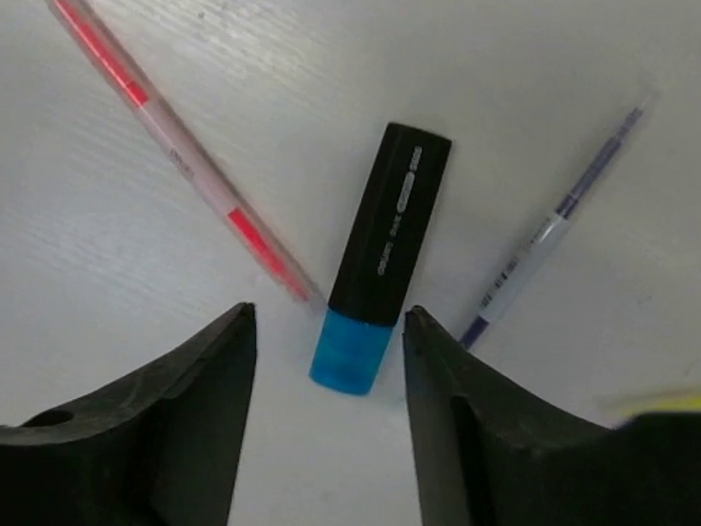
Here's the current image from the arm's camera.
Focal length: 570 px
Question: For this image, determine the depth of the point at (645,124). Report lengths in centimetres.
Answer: Roughly 20.0 centimetres from the viewpoint.

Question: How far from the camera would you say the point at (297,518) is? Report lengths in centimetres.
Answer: Approximately 26.2 centimetres.

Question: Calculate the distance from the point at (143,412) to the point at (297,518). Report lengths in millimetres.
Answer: Looks like 207 millimetres.

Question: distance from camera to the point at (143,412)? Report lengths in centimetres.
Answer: About 7.9 centimetres.

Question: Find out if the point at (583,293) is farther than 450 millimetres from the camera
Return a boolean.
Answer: false

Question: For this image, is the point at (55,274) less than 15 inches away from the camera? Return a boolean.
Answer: true

